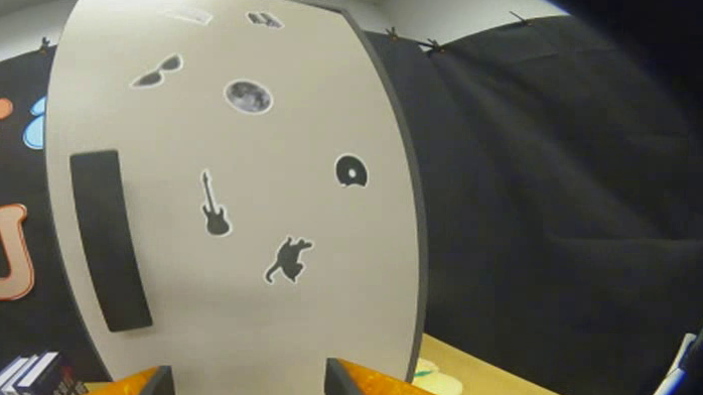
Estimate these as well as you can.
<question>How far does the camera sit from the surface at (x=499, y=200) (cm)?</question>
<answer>About 112.1 cm</answer>
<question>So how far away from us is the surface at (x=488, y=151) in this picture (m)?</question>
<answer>About 1.141 m</answer>
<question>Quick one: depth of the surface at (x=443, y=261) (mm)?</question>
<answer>About 1089 mm</answer>
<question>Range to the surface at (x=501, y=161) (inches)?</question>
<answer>About 44.1 in</answer>
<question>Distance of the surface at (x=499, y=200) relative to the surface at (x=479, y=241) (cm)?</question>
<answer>About 18.4 cm</answer>
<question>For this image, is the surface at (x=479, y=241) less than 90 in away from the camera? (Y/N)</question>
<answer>Y</answer>
